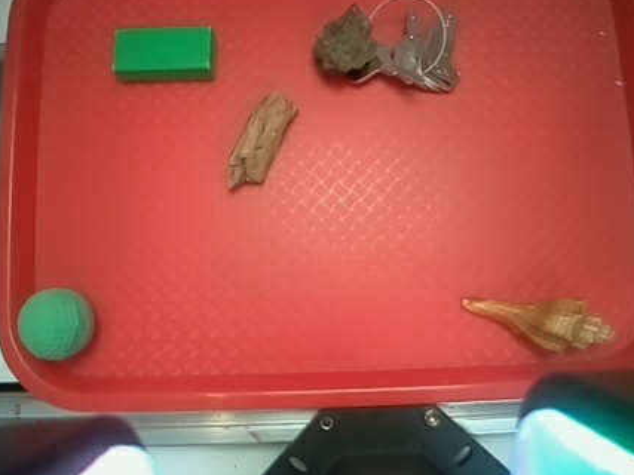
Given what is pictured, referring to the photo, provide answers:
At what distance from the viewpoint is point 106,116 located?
0.328 metres

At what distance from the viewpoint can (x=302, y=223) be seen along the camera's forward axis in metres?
0.314

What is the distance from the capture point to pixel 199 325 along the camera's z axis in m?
0.304

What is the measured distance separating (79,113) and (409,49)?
8.68 inches

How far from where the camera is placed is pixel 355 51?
12.44 inches

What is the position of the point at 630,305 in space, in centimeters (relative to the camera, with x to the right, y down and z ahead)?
(20.2, 4.3, 29.9)

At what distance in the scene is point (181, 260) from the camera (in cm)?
31.2

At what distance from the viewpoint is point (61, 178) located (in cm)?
32.2

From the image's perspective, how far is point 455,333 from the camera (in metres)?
0.300

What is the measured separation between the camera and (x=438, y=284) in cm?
30.6

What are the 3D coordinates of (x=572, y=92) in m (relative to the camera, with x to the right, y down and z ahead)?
(0.172, -0.098, 0.323)

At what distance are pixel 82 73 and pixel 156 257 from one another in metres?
0.136

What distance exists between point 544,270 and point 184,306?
0.229m

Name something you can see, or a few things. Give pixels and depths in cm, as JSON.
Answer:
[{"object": "tray", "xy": [337, 355], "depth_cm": 30.0}, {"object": "block", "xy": [164, 55], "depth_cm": 32.2}]

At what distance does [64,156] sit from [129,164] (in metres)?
0.044
